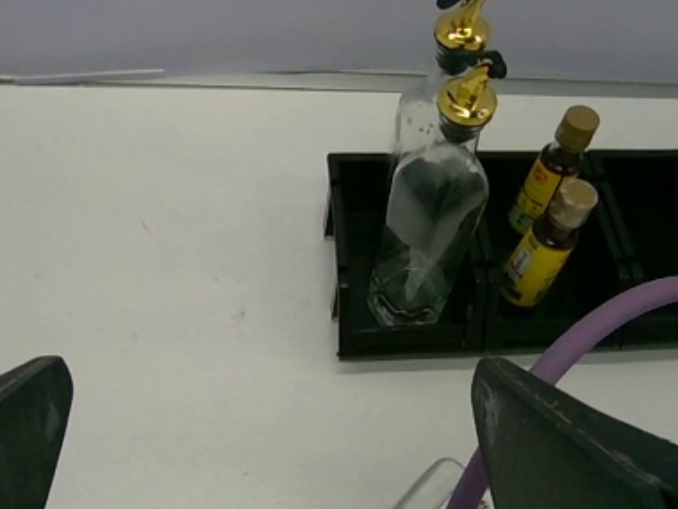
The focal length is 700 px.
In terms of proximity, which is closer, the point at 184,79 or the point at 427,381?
the point at 427,381

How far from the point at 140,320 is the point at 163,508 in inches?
6.63

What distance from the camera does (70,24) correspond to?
746mm

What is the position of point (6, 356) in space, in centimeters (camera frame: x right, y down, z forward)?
(-28.6, 8.7, 57.9)

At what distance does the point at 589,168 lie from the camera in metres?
0.651

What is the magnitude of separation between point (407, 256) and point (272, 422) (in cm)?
17.7

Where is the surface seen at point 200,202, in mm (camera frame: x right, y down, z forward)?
(-137, -51, 690)

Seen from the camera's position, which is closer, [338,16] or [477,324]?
[477,324]

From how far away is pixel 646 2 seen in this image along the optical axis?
771mm

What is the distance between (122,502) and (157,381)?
0.104 metres

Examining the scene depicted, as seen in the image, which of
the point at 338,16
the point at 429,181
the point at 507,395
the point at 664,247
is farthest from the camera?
the point at 338,16

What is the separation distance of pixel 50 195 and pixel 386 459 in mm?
412

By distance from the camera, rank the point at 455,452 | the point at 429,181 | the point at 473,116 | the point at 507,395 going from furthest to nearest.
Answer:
the point at 455,452 → the point at 429,181 → the point at 473,116 → the point at 507,395

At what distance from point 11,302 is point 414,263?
0.361 meters

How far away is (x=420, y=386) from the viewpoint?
1.954 feet

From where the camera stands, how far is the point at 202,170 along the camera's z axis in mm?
713

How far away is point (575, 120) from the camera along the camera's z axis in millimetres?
574

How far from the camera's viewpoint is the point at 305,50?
2.612ft

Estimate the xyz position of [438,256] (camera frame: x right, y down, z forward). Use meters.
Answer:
(0.073, 0.002, 0.525)

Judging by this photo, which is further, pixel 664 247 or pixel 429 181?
pixel 664 247

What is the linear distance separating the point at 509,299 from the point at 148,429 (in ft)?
1.086

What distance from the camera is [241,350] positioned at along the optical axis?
1.971 ft

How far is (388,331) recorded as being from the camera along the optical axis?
1.879ft
